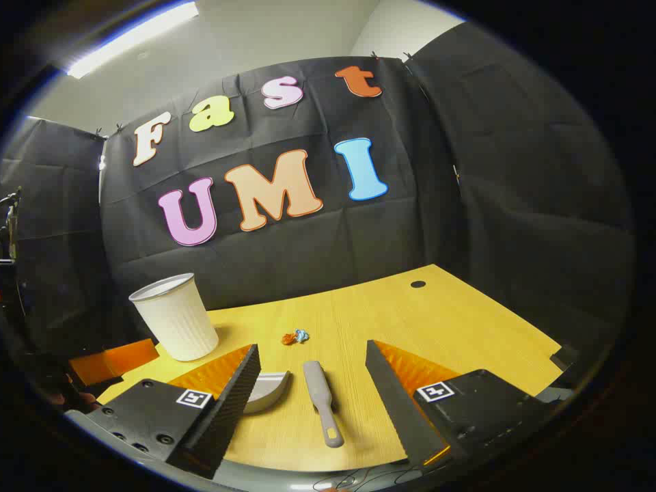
### How far off is the dustpan from whoever took this picture? (Use 'None' if it's out of view.)
0.333 m

### Where in the image do you see the desktop, and how far from the camera (in metres)? (Use 'None' if it's out of view.)
(x=432, y=321), 0.533 m

### Where along the depth axis is the spot at pixel (x=268, y=342), counting from the camera?
0.588 m

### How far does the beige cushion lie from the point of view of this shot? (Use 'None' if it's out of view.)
None

### Need to know if the spot at pixel (x=145, y=278) is further from the camera than the garbage bin. (Use 'None' if it's out of view.)
Yes

